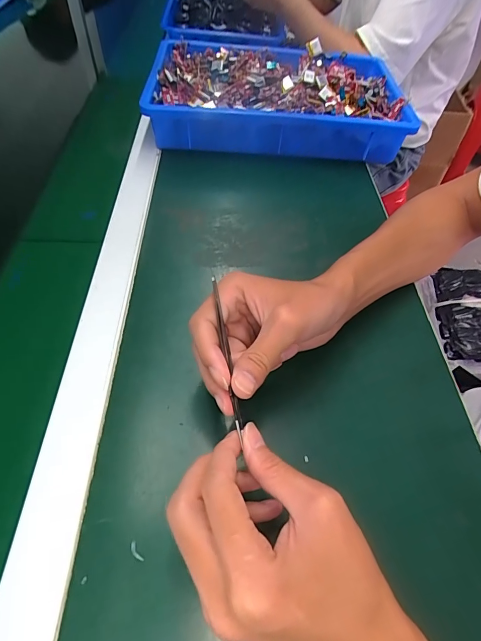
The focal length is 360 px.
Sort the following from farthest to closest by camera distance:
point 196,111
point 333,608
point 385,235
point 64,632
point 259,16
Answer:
point 259,16
point 196,111
point 385,235
point 64,632
point 333,608

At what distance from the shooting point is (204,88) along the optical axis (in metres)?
0.50

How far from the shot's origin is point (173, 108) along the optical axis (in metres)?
0.46

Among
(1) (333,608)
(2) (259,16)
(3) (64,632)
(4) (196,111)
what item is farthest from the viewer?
(2) (259,16)

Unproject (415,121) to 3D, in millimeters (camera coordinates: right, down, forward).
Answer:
(236, -268, 488)

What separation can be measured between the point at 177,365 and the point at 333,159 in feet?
1.29

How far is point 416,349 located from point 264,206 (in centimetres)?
25.1

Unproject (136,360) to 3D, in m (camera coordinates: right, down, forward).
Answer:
(-0.091, 0.035, 0.316)

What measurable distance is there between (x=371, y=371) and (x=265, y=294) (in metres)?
0.13

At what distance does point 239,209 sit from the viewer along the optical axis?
44.7cm

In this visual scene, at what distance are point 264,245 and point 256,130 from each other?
0.18m

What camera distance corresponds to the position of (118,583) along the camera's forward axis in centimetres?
22.3

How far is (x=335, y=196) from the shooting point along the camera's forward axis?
47.9cm

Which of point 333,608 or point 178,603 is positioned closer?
point 333,608

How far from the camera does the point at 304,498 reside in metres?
0.19

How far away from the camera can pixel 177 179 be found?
48.3 centimetres

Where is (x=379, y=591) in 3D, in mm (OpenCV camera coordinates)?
(68, 134, 179)

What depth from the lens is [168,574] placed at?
0.754ft

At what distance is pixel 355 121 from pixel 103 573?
545 millimetres

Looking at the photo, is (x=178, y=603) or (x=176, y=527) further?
(x=178, y=603)

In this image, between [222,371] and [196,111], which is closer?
[222,371]

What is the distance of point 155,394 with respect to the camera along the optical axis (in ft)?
0.97

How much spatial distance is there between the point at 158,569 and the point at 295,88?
0.60m
